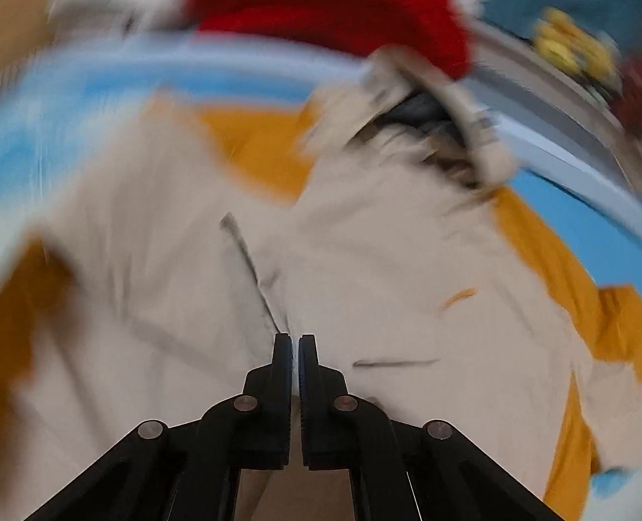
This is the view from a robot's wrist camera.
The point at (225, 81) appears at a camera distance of 15.9 in.
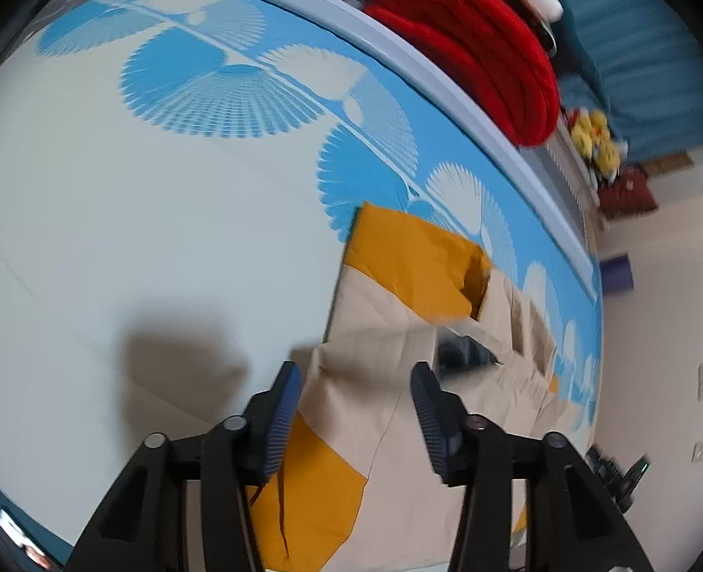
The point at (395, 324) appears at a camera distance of 10.6 in.
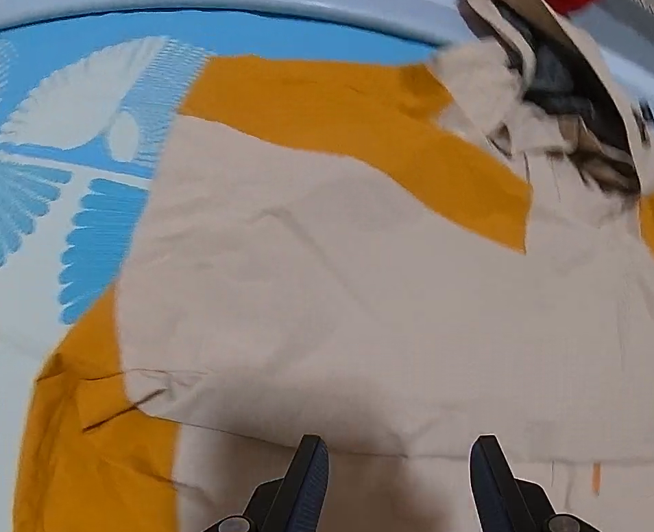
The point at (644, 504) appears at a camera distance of 8.5 in.
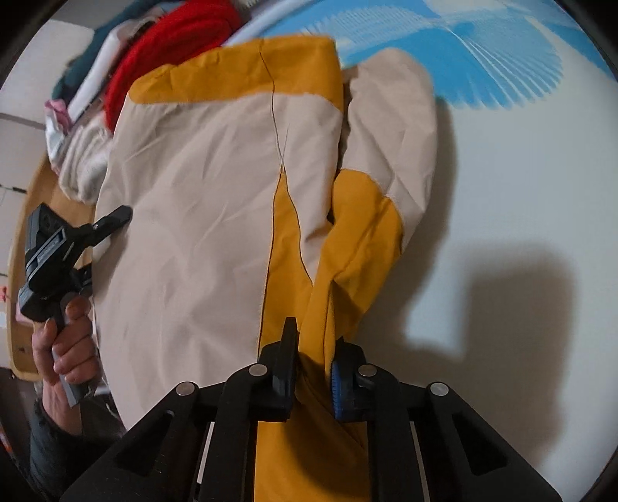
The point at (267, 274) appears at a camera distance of 5.1 in.
